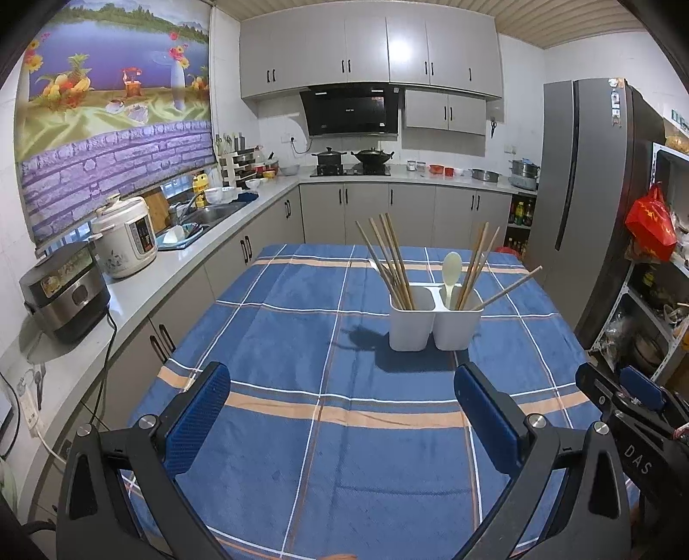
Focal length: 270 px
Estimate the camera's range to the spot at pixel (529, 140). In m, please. 2.064 metres
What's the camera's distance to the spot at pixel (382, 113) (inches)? 81.4 inches
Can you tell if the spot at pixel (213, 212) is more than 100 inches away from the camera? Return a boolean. False
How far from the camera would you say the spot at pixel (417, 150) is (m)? 2.386 metres
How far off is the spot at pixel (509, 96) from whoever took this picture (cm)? 185.1 centimetres
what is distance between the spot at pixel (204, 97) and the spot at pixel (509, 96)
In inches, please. 114.8 inches
